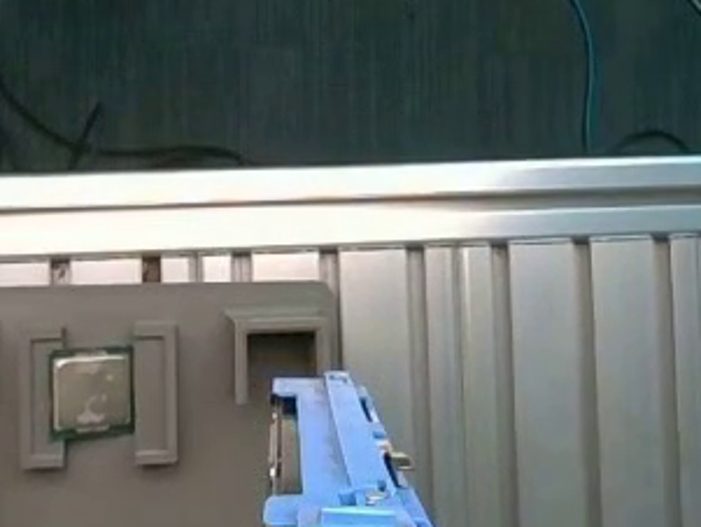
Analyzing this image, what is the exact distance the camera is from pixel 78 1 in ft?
3.98

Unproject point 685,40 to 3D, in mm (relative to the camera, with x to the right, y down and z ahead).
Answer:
(493, -329, 1374)

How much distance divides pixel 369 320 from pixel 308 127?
0.88 m

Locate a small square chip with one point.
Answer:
(91, 392)

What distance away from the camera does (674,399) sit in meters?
0.45

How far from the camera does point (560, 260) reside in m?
0.44

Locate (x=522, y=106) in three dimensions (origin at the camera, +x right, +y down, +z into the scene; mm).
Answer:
(245, -226, 1330)

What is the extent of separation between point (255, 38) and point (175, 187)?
0.90 metres

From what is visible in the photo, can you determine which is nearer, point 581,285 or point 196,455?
point 196,455

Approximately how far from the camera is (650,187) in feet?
1.46

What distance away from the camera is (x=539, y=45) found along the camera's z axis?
1.33 m

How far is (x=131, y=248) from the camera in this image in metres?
0.41

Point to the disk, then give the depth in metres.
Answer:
[341, 467], 0.168 metres

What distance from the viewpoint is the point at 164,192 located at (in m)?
0.41

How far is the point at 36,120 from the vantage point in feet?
3.95

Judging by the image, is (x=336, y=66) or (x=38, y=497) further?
(x=336, y=66)

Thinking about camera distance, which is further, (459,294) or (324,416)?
(459,294)

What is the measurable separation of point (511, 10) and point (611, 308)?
3.187 feet

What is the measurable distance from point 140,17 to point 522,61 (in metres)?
0.54
